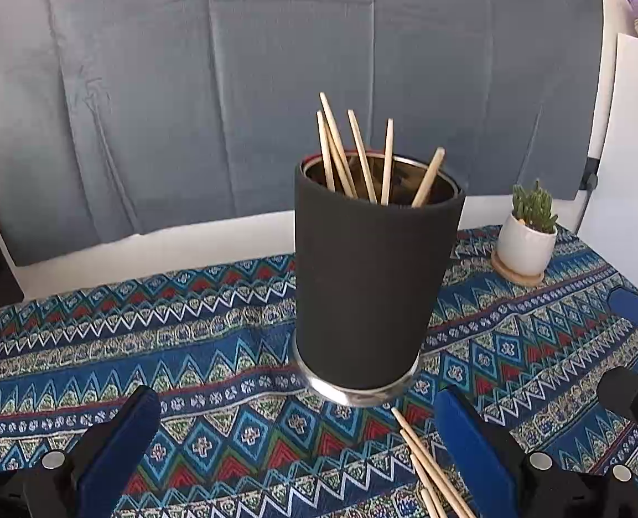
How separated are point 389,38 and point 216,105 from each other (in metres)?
0.25

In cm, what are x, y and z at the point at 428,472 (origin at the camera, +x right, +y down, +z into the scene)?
(8.1, 14.8, 19.8)

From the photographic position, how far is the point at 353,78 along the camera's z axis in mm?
414

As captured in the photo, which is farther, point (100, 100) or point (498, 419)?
point (100, 100)

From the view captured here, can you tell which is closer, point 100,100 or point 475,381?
point 475,381

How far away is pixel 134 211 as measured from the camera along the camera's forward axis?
427 mm

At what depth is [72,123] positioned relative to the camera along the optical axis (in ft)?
1.08

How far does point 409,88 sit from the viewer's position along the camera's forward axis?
44.1cm

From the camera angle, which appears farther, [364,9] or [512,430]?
[364,9]

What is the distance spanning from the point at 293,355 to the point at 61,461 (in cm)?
24.1

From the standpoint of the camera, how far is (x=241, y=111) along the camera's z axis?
40.0 centimetres

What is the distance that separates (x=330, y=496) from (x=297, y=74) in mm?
447

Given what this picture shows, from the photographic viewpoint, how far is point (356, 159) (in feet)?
0.82

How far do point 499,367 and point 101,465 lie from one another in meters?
0.32

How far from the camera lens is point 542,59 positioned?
1.493 ft

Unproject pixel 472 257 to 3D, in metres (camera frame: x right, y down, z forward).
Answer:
(0.208, -0.006, 0.427)

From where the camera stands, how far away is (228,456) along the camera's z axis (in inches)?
8.17
